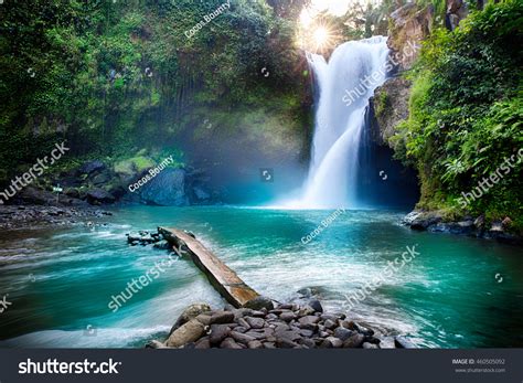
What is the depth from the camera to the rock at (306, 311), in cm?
335.7
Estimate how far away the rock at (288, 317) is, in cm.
319.4
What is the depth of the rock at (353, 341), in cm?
268.0
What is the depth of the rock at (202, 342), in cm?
260.9
